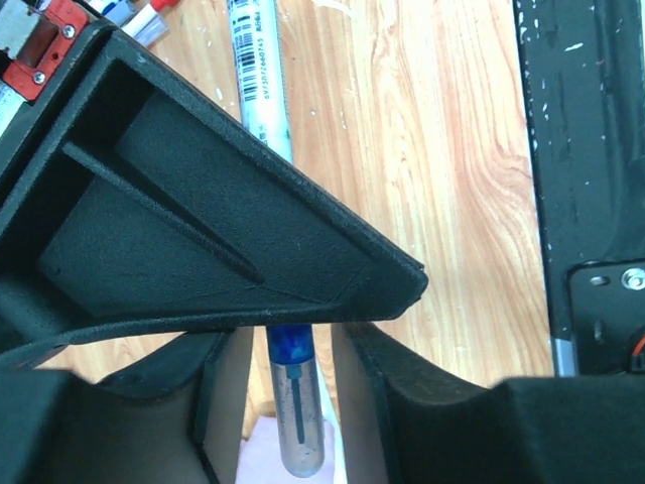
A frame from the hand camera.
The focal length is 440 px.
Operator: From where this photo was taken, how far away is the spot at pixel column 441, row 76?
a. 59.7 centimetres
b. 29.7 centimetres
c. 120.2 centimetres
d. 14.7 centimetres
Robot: b. 29.7 centimetres
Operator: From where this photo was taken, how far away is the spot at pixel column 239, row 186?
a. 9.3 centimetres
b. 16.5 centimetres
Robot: a. 9.3 centimetres
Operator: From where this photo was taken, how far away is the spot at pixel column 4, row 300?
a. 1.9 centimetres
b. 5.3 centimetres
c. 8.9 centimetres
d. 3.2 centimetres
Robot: c. 8.9 centimetres
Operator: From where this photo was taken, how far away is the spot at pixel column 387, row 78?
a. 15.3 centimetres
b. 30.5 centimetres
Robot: b. 30.5 centimetres
